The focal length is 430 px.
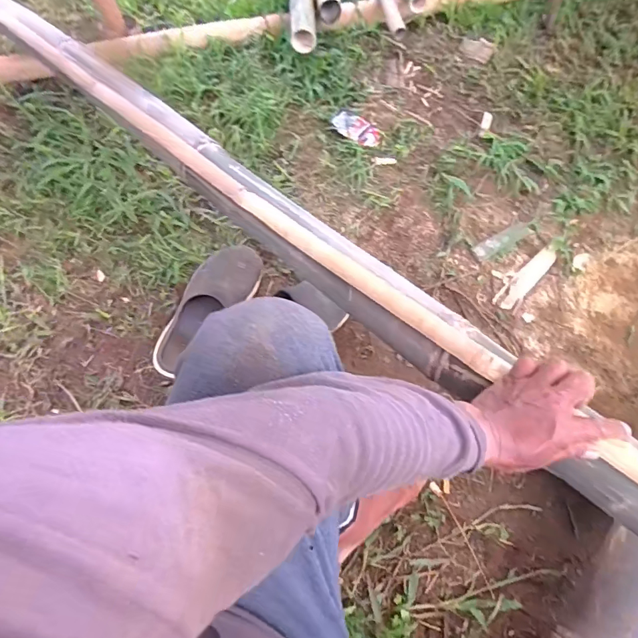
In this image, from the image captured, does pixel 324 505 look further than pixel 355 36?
No

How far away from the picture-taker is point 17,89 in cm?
116.3

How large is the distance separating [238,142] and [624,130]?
36.13 inches

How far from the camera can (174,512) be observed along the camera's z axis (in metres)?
0.15

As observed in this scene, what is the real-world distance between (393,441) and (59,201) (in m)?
1.03

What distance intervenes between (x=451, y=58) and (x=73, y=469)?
1.36 m

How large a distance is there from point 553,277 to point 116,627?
924 millimetres

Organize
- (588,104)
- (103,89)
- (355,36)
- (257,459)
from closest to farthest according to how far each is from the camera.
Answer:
1. (257,459)
2. (103,89)
3. (588,104)
4. (355,36)

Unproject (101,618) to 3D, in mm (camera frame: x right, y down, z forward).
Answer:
(-60, 82, 119)

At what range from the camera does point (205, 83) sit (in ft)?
3.67

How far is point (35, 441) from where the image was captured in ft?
0.46

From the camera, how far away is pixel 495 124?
1057 millimetres

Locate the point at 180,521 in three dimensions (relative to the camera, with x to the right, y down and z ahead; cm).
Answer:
(-4.9, 7.1, 15.2)

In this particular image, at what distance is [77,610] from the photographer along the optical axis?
11.4cm

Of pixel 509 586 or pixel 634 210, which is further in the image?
pixel 634 210

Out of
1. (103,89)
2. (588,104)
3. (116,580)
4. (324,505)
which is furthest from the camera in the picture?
(588,104)

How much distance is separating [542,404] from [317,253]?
0.33 m

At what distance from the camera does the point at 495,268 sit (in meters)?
0.87

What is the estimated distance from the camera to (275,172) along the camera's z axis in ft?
3.25

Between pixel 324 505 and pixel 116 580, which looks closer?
pixel 116 580

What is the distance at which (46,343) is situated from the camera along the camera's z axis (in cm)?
82.0

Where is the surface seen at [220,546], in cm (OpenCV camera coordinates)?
(-3.7, 8.6, 16.4)

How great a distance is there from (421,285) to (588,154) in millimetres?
550
